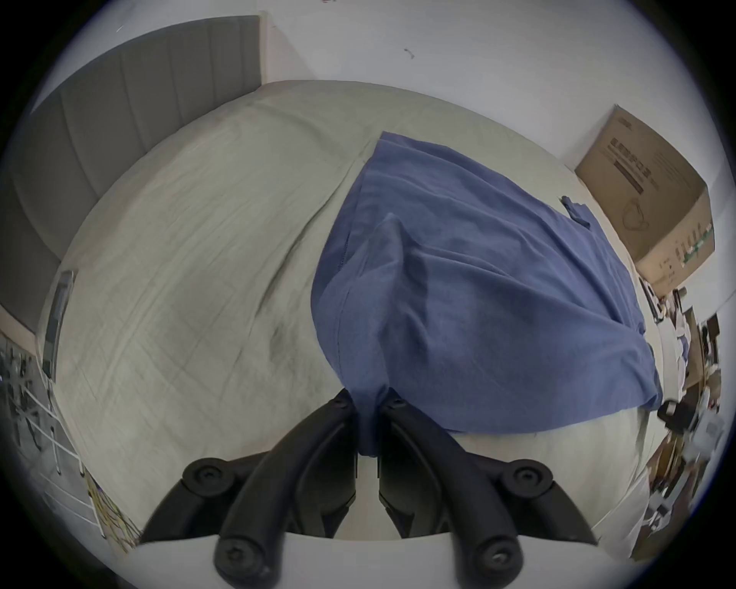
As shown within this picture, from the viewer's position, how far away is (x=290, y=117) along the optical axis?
0.301m

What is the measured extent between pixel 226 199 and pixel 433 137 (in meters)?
0.352

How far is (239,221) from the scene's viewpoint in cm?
17.1

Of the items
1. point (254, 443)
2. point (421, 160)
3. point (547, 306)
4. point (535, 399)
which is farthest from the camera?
point (421, 160)

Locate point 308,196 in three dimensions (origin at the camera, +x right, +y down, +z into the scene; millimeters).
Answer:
(-59, -96, 194)

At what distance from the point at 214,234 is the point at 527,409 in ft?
0.993

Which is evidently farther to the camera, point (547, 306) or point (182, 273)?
point (547, 306)

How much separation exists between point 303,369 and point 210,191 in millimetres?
225

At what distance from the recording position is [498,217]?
21.1 cm

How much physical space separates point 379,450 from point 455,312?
10.7cm

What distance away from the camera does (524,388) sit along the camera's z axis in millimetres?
131

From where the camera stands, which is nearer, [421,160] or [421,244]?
[421,244]

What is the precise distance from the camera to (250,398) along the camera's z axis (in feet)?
0.367

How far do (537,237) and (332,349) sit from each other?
0.849 feet

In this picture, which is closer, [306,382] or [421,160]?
[306,382]

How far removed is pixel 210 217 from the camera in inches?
6.70

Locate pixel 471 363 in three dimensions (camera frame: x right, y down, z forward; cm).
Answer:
(7.1, 4.7, 13.5)

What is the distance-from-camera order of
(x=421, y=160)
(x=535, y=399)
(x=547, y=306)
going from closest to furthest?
(x=535, y=399) → (x=547, y=306) → (x=421, y=160)

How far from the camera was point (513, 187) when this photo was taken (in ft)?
0.822

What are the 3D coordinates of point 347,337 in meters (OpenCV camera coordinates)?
(-0.013, 0.025, 0.129)

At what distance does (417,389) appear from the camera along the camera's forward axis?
124 mm

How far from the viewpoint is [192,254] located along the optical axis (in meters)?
0.150

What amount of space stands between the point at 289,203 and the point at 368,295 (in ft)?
0.408
